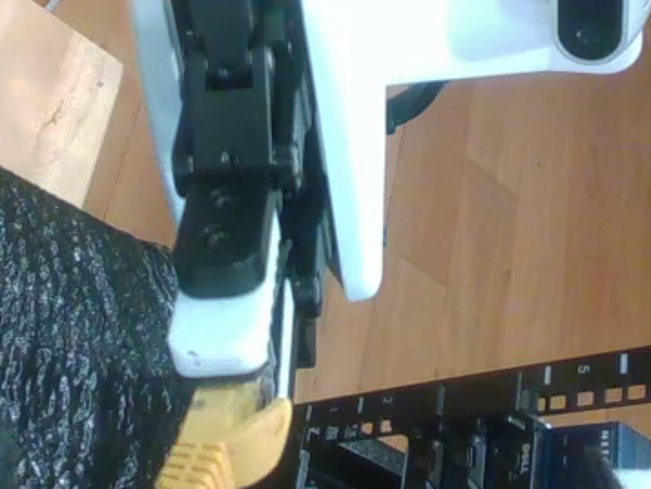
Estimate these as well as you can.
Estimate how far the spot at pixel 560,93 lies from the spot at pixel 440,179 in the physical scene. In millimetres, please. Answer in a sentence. The spot at pixel 440,179 and the spot at pixel 560,93 are 581 millimetres apart.
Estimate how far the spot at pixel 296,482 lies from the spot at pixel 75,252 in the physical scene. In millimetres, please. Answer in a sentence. The spot at pixel 75,252 and the spot at pixel 296,482 are 226 millimetres apart.
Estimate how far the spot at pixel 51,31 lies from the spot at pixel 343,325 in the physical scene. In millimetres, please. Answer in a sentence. The spot at pixel 343,325 and the spot at pixel 51,31 are 1277 millimetres apart.
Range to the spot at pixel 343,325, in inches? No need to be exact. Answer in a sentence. Looking through the camera, the spot at pixel 343,325 is about 77 inches away.
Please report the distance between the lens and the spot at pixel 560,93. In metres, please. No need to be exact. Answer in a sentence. Relative to the camera, the spot at pixel 560,93 sits at a depth of 2.66 metres.
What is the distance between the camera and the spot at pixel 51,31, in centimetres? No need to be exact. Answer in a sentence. The distance from the camera to the spot at pixel 51,31 is 73 centimetres.
